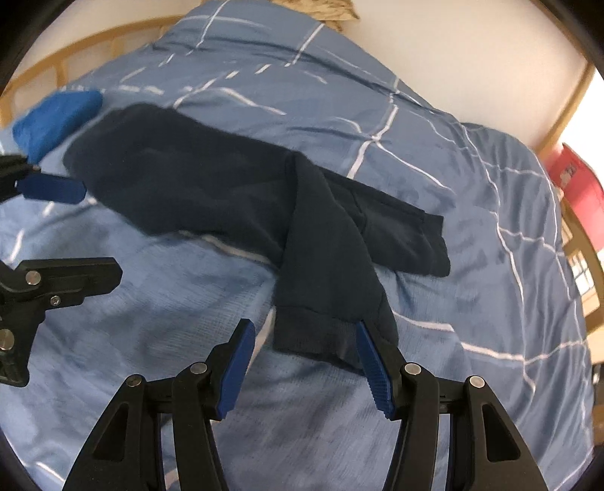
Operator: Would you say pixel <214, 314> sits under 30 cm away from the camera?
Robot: yes
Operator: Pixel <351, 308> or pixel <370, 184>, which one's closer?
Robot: pixel <351, 308>
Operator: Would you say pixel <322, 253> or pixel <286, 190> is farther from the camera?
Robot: pixel <286, 190>
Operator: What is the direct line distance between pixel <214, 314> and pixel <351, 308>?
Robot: 9.1 cm
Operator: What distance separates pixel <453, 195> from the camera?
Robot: 33.1 cm
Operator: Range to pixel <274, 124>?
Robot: 28.7 cm
